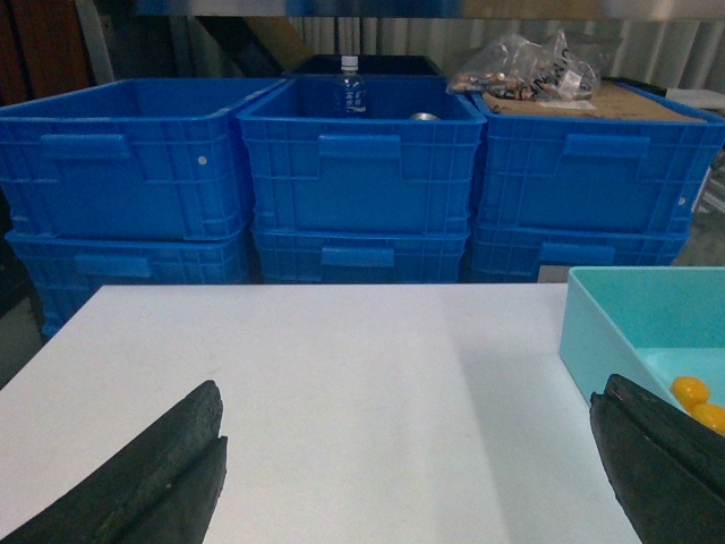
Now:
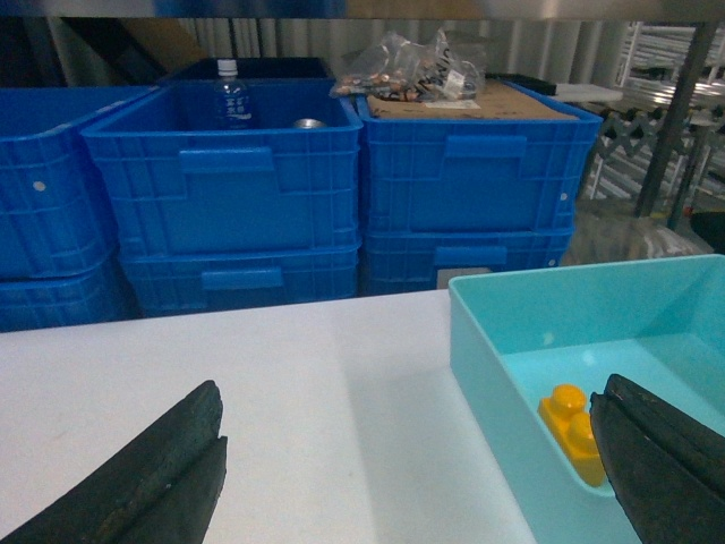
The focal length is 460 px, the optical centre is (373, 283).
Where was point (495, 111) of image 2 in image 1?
[613, 112]
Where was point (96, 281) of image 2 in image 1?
[233, 248]
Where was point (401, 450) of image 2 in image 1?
[514, 421]
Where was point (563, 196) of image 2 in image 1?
[681, 200]
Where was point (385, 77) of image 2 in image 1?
[501, 76]
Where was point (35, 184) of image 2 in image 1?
[199, 158]
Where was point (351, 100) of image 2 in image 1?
[467, 96]
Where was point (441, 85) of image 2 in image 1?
[556, 85]
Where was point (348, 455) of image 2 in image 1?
[464, 419]
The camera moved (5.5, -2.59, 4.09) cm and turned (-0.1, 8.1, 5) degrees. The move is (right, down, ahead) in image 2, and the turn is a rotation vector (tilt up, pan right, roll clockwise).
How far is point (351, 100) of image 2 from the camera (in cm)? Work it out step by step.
In image 1: (467, 96)
Lens distortion: small
Without the rotation = (467, 96) rotated by (0.1, -8.1, -5) degrees = (385, 94)
Parallax in x = 385 - 351 = 34 px
Pixels from centre = 385 - 373 = 12 px
Depth = (focal length * move right - pixels from centre * move ahead) / parallax = (460 * 5.5 - 12 * 4.09) / 34 = (2530 - 49.08) / 34 = 2480.92 / 34 = 73.0 cm
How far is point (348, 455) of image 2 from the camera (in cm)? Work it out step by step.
In image 1: (464, 419)
Lens distortion: small
Without the rotation = (464, 419) rotated by (0.1, -8.1, -5) degrees = (409, 410)
Parallax in x = 409 - 348 = 61 px
Pixels from centre = 409 - 373 = 36 px
Depth = (focal length * move right - pixels from centre * move ahead) / parallax = (460 * 5.5 - 36 * 4.09) / 61 = (2530 - 147.24) / 61 = 2382.76 / 61 = 39.1 cm
